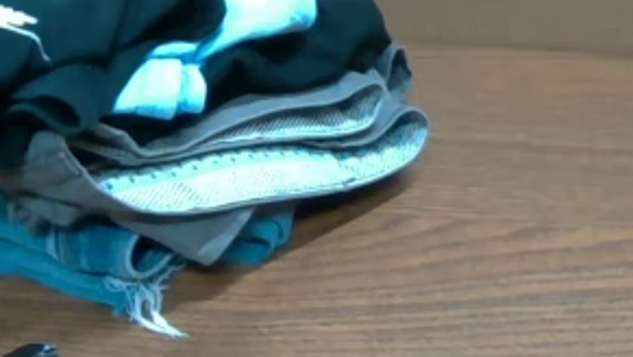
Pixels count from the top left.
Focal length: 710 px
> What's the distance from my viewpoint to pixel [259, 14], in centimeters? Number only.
35.8
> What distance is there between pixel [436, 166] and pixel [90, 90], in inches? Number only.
9.2
